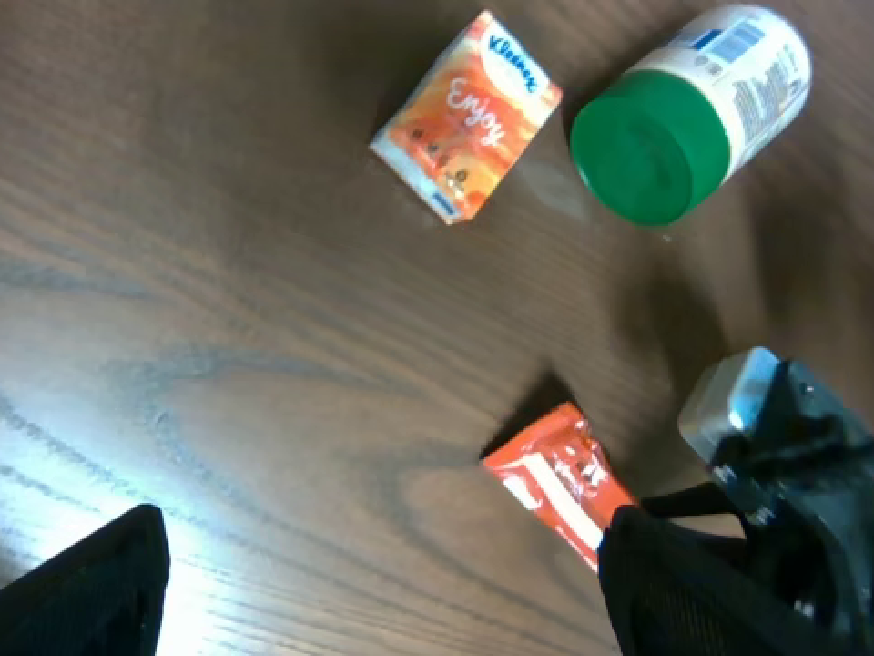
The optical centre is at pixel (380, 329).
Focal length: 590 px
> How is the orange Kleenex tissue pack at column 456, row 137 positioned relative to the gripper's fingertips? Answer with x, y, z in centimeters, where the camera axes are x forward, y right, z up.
(14.5, 3.1, 11.2)
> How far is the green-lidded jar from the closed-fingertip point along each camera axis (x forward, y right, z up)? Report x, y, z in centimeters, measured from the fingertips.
(14.1, 13.0, 12.5)
